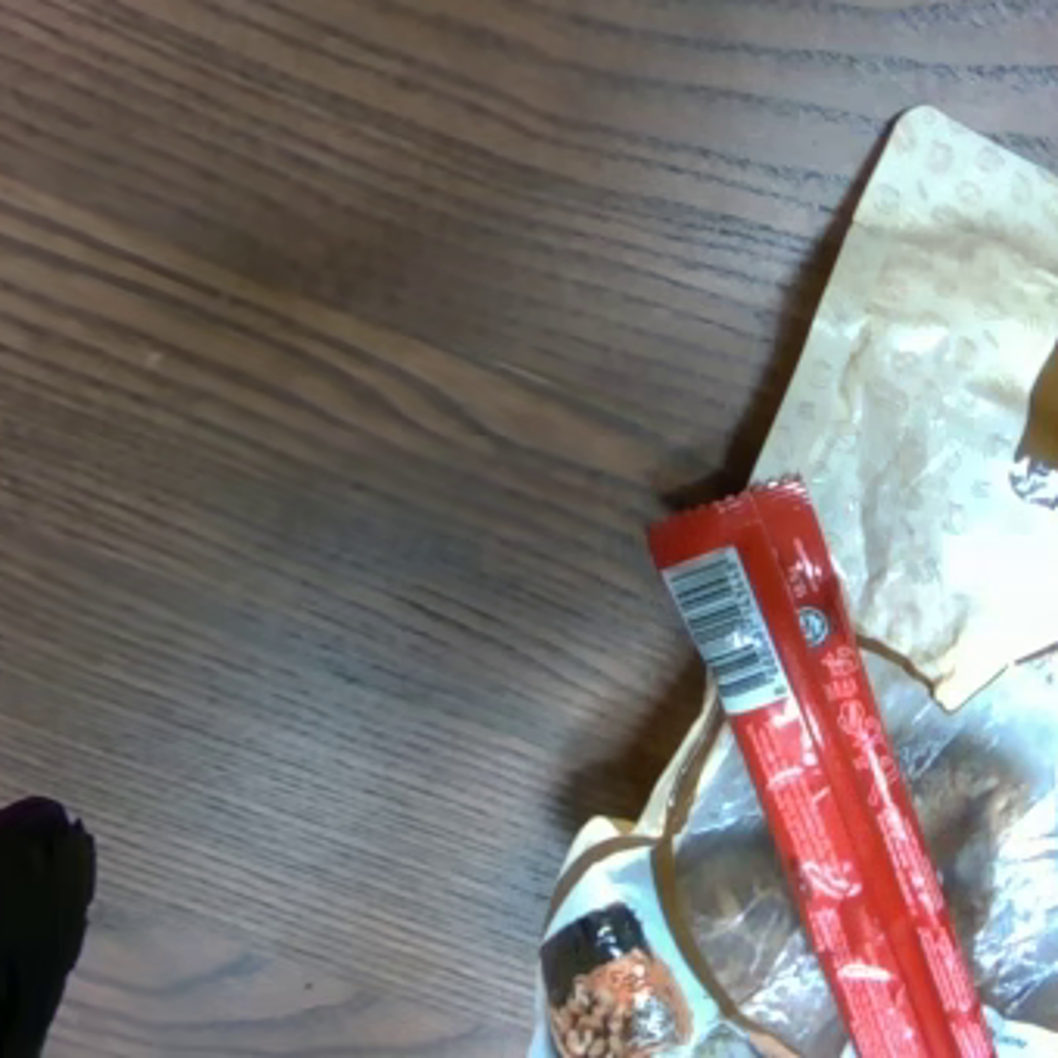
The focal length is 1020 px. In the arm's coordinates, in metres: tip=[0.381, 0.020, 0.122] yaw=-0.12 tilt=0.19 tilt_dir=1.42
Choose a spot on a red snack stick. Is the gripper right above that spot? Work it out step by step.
Red snack stick: at (742, 555)
Going straight down, the gripper lands at: (596, 501)
Gap right in the picture ~ 0.029 m
Gap up in the picture ~ -0.006 m
Picture right, in the arm's axes = (cos(yaw), sin(yaw)) = (cos(-0.12), sin(-0.12)) = (0.993, -0.120)
Picture up, in the arm's axes = (-sin(yaw), cos(yaw)) = (0.120, 0.993)
Move = gap right * picture right + gap up * picture up = 0.029 * (0.993, -0.120) + (-0.006) * (0.120, 0.993) = (0.028, -0.009) m
Target = tip + move = (0.381, 0.020) + (0.028, -0.009) = (0.409, 0.011) m
Distance to move = sqrt(0.028**2 + (-0.009)**2) = 0.029 m
Lined up (within 0.02 m)? 0.029 >= 0.02, so no
